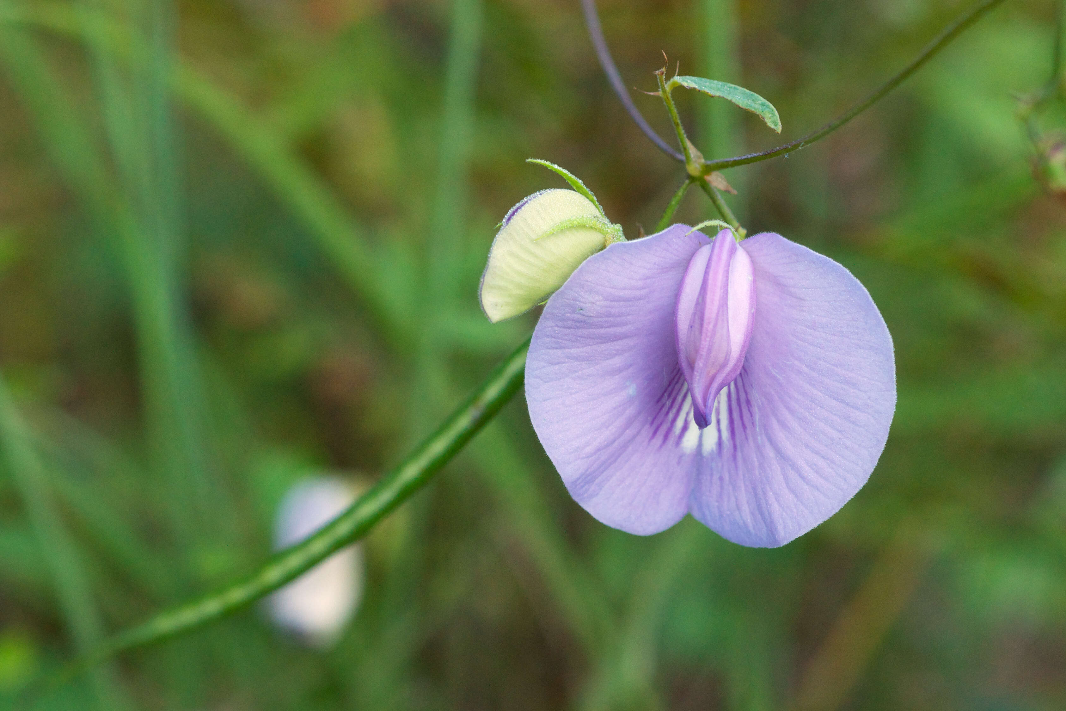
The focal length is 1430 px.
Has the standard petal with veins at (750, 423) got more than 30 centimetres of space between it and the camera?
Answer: No
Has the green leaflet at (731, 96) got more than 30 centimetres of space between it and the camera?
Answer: No
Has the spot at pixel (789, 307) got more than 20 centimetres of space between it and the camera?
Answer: No
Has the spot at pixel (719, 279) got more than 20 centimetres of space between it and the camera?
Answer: No
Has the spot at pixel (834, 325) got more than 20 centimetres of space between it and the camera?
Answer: No
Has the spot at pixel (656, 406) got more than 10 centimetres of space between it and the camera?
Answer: Yes
